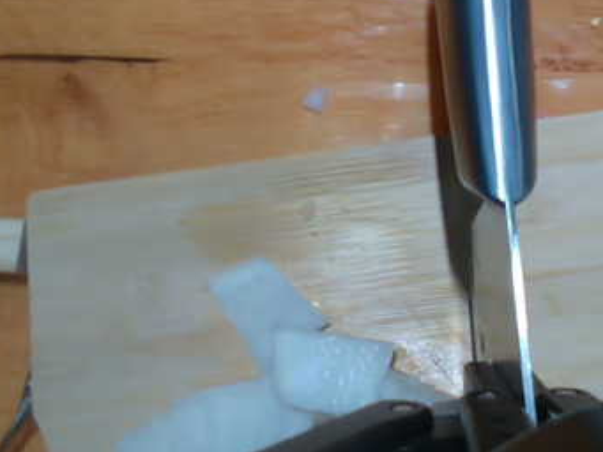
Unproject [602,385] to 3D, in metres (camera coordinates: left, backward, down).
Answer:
(-0.097, -0.254, 0.052)

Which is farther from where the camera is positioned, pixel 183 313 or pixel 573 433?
pixel 183 313

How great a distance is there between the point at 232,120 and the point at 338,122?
41 mm

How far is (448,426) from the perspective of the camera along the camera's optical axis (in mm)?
143

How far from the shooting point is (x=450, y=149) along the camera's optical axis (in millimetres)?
276

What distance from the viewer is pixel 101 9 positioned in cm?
32.8

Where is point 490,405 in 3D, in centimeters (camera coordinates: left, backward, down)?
(-3.4, -14.2, 3.2)

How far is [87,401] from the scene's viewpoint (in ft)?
0.921

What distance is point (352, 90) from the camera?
0.304m

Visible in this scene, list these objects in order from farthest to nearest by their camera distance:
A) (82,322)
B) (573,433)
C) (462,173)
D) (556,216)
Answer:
(82,322) > (556,216) > (462,173) > (573,433)

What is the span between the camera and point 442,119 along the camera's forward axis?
0.970 feet

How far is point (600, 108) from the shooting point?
0.938 feet

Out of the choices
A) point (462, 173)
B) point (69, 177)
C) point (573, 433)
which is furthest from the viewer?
point (69, 177)

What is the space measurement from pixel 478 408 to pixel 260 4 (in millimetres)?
220

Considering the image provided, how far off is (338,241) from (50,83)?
137 mm

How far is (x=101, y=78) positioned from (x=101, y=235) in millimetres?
70

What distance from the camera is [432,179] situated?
10.82 inches

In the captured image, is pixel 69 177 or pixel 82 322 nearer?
pixel 82 322

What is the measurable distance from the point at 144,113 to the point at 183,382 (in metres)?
0.107

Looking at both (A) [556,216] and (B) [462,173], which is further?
(A) [556,216]

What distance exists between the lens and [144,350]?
28.1 cm

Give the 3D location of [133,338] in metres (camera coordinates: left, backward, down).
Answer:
(0.057, -0.282, 0.038)

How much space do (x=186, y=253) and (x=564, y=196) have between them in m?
0.132
